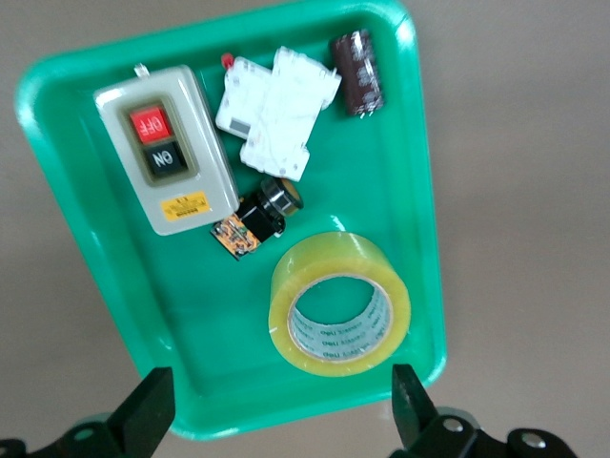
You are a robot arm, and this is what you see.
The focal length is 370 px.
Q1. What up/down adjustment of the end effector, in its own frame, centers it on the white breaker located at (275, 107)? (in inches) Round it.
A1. Move 5in up.

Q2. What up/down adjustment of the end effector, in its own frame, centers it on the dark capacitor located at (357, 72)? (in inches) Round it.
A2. Move the gripper 6in up.

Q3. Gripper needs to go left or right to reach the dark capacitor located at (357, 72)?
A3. Should be right.

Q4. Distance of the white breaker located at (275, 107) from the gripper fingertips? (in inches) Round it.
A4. Around 6in to the white breaker located at (275, 107).

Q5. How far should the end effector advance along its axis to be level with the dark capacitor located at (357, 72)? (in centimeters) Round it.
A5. Something like 9cm.

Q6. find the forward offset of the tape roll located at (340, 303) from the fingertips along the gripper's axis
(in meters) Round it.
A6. Roughly 0.17m ahead of the tips.

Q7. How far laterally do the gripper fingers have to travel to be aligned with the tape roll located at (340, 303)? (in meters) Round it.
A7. 0.04m to the right or so.

